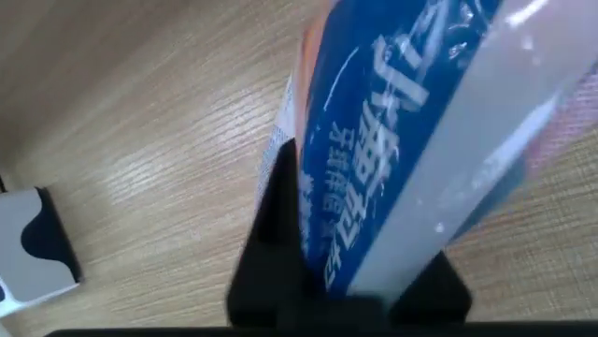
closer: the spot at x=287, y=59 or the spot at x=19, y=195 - The spot at x=287, y=59
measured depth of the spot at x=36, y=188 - 228 millimetres
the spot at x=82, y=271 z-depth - 216 millimetres
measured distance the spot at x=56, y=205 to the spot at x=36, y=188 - 26 millimetres
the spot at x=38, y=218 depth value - 229 millimetres
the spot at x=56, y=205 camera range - 219 millimetres
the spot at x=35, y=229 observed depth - 230 millimetres
